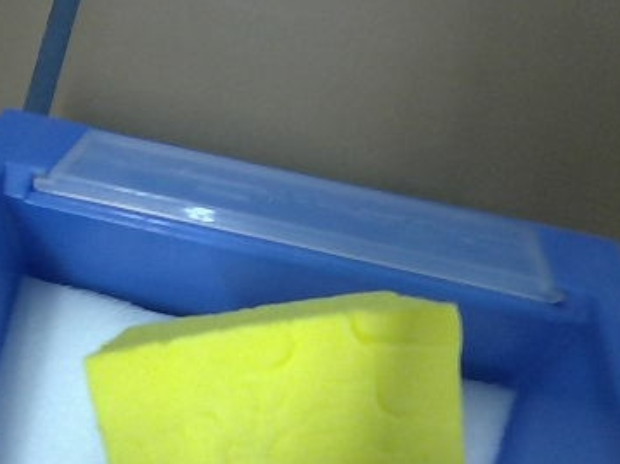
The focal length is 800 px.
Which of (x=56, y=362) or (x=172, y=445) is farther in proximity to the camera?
(x=56, y=362)

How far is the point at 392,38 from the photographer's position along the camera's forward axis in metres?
0.309

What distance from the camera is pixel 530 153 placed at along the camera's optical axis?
12.19 inches

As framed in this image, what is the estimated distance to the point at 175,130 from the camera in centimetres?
29.7

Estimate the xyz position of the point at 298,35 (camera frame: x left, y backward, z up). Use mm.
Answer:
(5, -306, 73)

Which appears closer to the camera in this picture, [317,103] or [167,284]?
[167,284]

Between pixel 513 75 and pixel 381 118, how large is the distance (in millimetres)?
51

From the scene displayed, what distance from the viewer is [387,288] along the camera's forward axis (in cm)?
22.9

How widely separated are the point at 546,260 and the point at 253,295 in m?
0.087

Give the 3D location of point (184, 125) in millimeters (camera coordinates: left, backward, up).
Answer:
(47, -298, 39)

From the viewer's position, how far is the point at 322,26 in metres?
0.307

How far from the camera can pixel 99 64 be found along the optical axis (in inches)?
11.74

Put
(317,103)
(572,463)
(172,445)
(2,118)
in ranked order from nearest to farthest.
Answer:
1. (172,445)
2. (572,463)
3. (2,118)
4. (317,103)

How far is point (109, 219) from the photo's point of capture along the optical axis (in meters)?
0.222

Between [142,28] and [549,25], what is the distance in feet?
0.496

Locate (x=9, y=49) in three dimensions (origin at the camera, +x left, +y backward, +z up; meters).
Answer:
(0.112, -0.297, 0.068)

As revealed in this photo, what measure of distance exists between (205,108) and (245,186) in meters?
0.069

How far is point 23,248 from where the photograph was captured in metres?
0.242

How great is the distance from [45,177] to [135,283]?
1.83 inches

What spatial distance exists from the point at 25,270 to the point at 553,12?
213 mm

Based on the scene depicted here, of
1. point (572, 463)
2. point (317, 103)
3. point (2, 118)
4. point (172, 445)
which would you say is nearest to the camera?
point (172, 445)

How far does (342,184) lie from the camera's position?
0.902 ft
